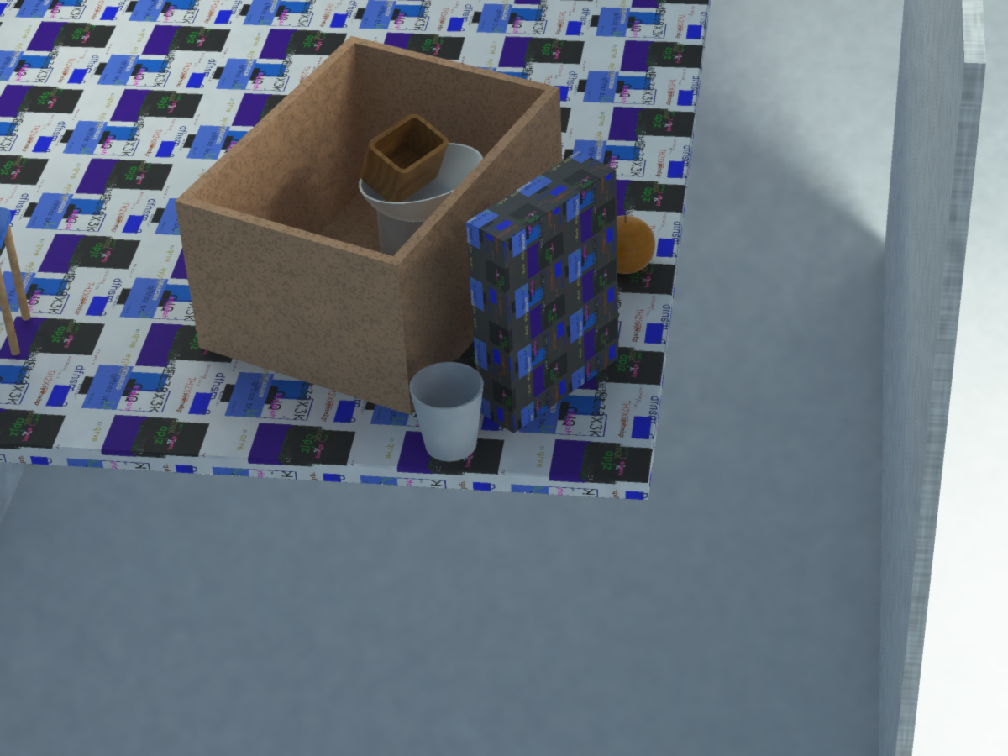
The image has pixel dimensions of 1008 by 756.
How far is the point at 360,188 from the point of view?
2.79m

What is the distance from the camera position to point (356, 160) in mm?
2999

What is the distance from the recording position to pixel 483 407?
266.6cm

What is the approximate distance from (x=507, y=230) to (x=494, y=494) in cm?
130.3

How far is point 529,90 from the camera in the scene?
281.4cm

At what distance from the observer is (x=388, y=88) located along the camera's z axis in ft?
9.60

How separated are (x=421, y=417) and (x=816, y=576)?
1173 mm

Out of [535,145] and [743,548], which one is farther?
[743,548]

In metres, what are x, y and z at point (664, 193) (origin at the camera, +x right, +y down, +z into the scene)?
(0.211, -0.243, 3.003)

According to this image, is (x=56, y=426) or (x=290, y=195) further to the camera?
(x=290, y=195)

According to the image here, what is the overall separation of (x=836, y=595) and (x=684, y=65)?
0.87 meters

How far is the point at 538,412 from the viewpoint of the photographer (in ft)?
8.75

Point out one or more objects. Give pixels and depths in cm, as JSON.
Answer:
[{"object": "box", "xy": [544, 289], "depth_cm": 256.6}, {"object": "bin", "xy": [404, 158], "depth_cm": 284.3}]

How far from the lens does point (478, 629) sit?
3.51 meters

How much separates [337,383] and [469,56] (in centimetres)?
75.7

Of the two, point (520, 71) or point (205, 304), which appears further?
point (520, 71)

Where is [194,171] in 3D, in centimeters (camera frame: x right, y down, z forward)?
(-41.9, -27.9, 309.0)

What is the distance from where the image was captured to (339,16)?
11.115 feet
